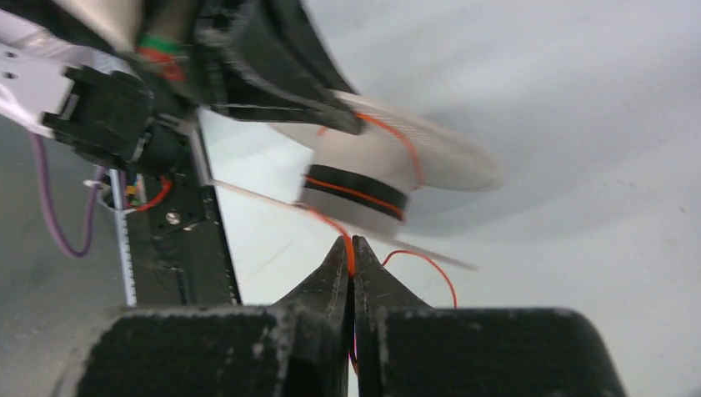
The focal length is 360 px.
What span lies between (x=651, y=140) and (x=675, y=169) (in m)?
0.04

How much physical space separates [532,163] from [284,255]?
0.945 feet

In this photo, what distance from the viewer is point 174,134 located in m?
0.45

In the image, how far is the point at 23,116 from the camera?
12.02 inches

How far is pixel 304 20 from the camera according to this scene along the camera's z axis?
15.5 centimetres

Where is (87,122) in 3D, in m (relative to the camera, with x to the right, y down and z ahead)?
(-0.239, -0.069, 0.325)

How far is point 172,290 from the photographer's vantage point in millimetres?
412

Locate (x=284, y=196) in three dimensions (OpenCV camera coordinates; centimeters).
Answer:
(-7.7, -0.2, 42.4)

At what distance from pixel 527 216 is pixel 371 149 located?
0.733 ft

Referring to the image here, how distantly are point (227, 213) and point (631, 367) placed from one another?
43.7 centimetres

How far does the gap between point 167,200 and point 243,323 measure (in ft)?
1.52

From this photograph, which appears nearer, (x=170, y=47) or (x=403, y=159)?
(x=170, y=47)

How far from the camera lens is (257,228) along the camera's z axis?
419mm

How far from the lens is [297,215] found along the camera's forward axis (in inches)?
16.28

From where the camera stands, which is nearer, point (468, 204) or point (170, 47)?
point (170, 47)

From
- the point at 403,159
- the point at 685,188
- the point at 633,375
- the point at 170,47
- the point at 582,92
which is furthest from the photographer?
the point at 582,92

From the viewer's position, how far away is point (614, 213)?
352 millimetres

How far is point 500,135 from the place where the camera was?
1.296 feet

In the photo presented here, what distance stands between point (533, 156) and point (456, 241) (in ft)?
0.41

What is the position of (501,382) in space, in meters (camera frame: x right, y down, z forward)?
(0.013, 0.016, 0.030)

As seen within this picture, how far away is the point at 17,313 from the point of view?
446 millimetres

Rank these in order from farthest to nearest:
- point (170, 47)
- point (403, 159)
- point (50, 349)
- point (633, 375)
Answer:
point (50, 349) > point (633, 375) > point (403, 159) > point (170, 47)

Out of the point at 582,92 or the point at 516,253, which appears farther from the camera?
the point at 582,92
